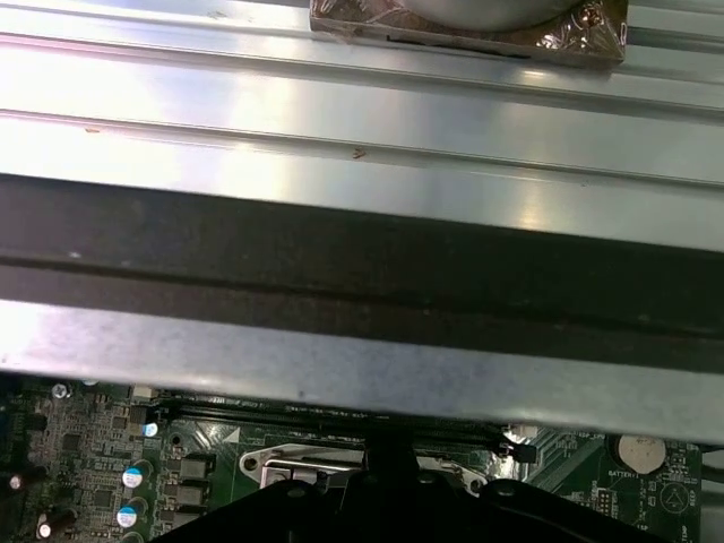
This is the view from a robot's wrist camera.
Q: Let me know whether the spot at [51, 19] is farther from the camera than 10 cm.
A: yes
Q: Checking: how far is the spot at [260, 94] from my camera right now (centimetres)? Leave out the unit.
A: 22.6
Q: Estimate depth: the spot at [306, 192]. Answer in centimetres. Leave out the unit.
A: 22.6
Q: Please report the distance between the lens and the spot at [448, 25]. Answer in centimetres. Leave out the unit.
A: 22.1
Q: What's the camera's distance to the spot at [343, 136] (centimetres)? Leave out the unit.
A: 22.5
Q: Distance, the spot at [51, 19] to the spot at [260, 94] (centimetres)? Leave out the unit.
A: 11.2
